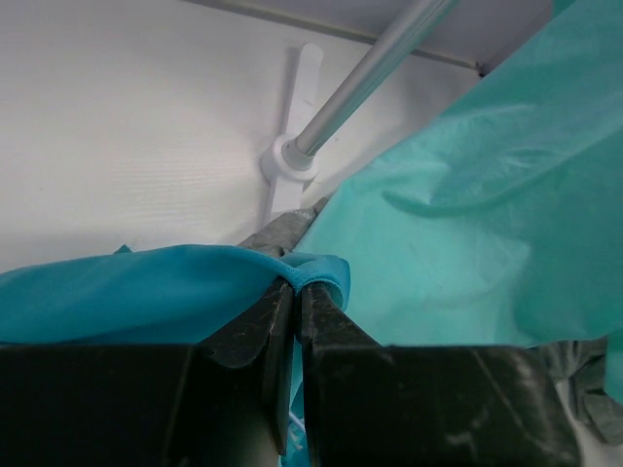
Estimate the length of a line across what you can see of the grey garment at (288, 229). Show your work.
Real size ≈ 2.9 cm
Endpoints: (279, 217), (297, 242)
Apparent size = √((297 - 279)² + (242 - 217)²) = 31 px
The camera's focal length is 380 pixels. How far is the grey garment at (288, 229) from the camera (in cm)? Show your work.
Distance from the camera = focal length · real size / apparent size = 380 · 2.9 / 31 = 35.5 cm
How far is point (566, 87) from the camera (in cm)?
41.3
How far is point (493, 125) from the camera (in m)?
0.447
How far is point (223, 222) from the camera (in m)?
0.349
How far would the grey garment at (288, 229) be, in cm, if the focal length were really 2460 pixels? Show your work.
Distance from the camera = focal length · real size / apparent size = 2460 · 2.9 / 31 = 230.1 cm
